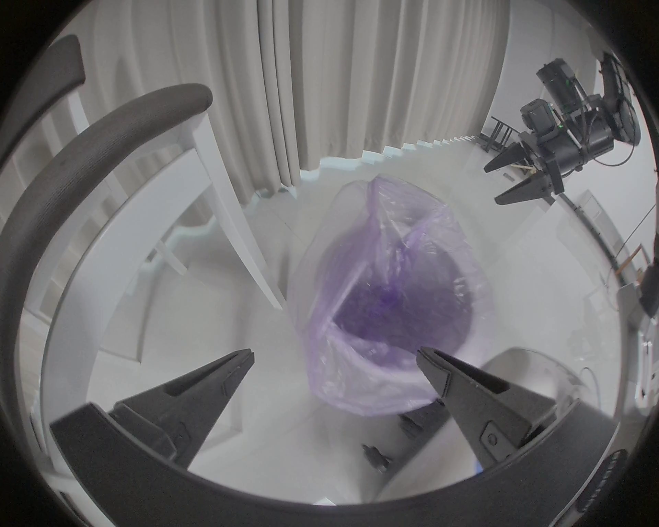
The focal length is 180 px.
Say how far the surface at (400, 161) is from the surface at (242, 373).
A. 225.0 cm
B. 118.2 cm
B
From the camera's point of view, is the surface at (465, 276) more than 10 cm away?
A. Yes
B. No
A
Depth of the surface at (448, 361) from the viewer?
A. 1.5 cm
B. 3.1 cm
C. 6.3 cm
C
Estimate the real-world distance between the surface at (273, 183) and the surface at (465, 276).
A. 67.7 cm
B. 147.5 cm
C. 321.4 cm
A
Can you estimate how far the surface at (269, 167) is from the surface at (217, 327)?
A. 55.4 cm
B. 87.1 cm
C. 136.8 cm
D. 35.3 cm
A
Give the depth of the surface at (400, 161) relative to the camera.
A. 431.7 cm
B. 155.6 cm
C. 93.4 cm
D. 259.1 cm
C
